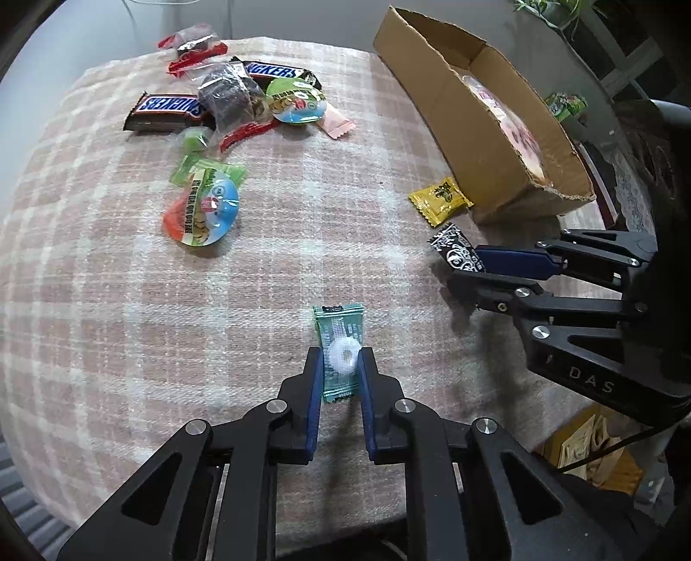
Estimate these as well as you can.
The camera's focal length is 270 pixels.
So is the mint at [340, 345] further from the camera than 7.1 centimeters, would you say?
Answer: yes
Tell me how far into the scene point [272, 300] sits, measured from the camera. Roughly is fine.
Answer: 13 centimeters
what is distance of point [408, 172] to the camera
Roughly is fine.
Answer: 17 centimeters
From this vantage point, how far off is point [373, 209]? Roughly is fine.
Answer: 16 centimeters
